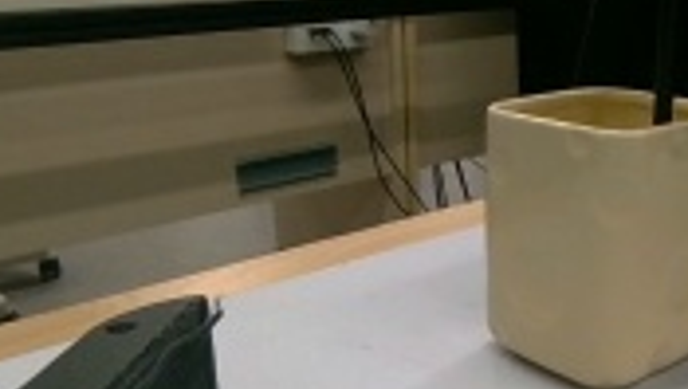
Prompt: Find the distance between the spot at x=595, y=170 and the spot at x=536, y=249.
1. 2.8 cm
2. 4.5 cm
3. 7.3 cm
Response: 2

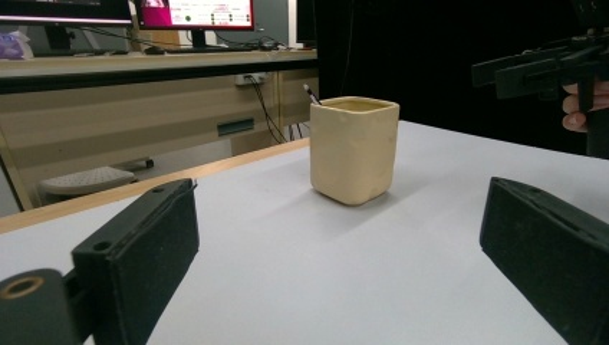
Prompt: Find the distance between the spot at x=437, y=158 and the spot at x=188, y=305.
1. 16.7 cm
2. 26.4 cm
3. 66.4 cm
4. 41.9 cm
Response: 4

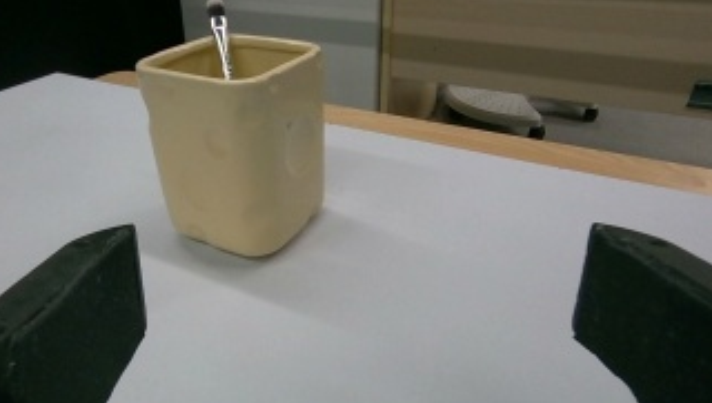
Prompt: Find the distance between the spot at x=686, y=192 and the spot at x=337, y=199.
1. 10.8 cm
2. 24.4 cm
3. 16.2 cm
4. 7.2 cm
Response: 2

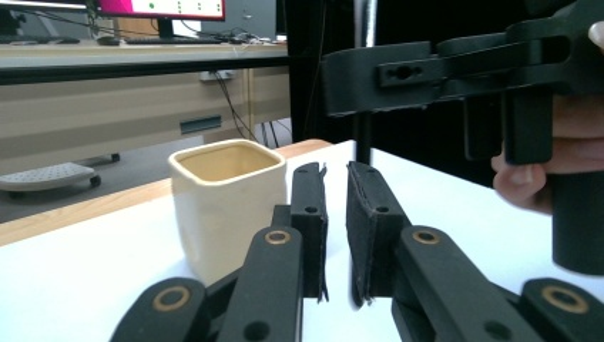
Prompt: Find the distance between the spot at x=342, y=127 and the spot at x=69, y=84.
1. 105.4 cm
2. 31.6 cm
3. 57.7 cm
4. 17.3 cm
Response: 1

